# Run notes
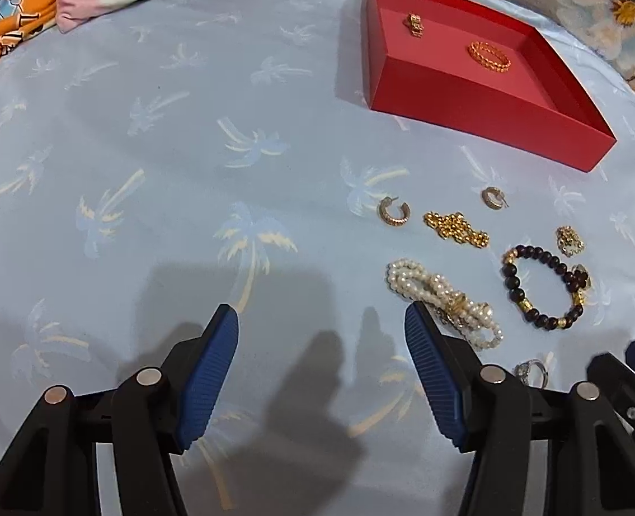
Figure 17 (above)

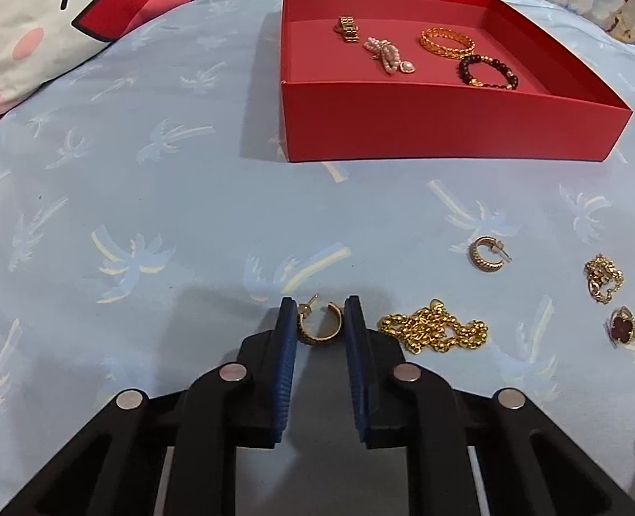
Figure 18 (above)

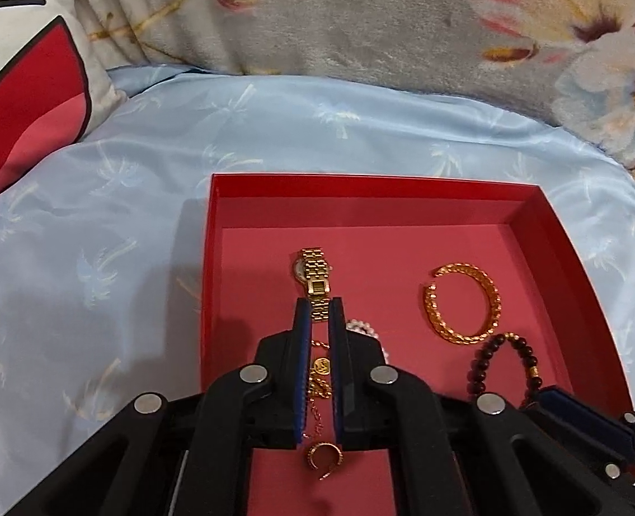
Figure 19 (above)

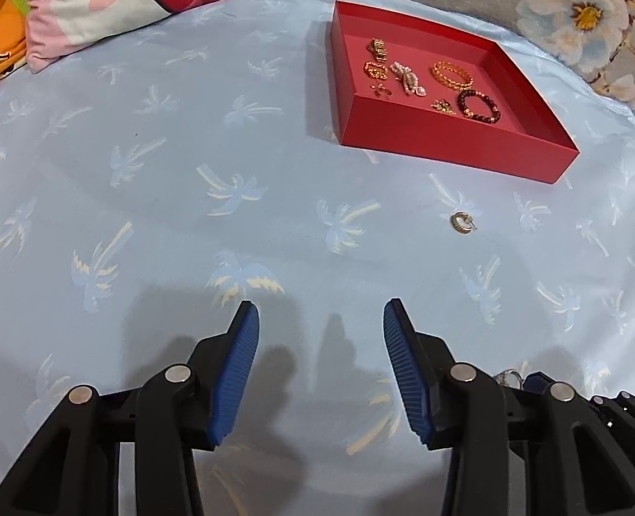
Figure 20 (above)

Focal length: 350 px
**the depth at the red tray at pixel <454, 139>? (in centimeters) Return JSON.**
{"result_cm": 25.3}

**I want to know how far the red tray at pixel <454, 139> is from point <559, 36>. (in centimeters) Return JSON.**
{"result_cm": 46.0}

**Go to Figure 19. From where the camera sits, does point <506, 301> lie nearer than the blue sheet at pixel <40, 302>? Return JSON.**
{"result": false}

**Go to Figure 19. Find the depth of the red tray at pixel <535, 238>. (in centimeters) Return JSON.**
{"result_cm": 23.4}

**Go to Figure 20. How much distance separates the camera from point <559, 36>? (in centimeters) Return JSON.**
{"result_cm": 40.4}

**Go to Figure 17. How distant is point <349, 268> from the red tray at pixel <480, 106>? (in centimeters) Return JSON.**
{"result_cm": 16.6}

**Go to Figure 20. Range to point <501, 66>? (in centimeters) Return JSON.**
{"result_cm": 36.9}

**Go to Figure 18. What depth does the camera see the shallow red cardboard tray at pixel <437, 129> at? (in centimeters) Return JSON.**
{"result_cm": 16.4}

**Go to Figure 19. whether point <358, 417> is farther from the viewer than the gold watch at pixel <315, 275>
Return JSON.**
{"result": false}

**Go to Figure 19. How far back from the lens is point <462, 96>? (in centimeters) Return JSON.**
{"result_cm": 30.1}

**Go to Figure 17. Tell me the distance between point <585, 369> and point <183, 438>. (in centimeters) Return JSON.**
{"result_cm": 22.2}

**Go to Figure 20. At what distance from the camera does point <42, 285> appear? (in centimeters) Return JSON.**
{"result_cm": 15.7}

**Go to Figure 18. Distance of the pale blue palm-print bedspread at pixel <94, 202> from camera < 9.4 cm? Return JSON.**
{"result": false}

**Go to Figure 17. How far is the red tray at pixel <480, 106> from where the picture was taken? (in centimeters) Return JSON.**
{"result_cm": 22.1}

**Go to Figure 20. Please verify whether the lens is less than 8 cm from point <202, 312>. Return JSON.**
{"result": false}

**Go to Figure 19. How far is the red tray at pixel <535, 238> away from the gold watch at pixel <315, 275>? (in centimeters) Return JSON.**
{"result_cm": 17.8}

